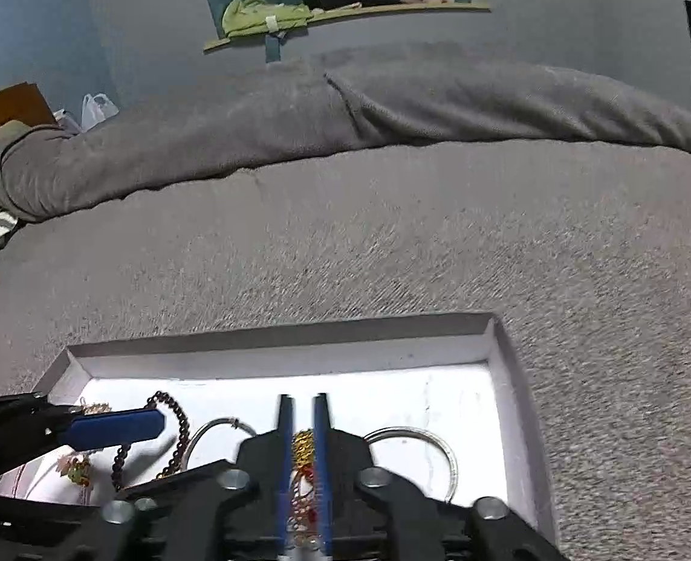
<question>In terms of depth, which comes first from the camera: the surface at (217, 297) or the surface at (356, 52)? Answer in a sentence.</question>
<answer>Checking the surface at (217, 297) against the surface at (356, 52), the one with less depth is the surface at (217, 297).</answer>
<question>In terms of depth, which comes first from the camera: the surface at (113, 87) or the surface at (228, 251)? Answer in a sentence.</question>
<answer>Checking the surface at (113, 87) against the surface at (228, 251), the one with less depth is the surface at (228, 251).</answer>
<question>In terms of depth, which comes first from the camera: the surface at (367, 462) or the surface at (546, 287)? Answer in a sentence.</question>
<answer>Checking the surface at (367, 462) against the surface at (546, 287), the one with less depth is the surface at (367, 462).</answer>
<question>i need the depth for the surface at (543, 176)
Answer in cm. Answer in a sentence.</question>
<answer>Relative to the camera, the surface at (543, 176) sits at a depth of 37.5 cm.</answer>
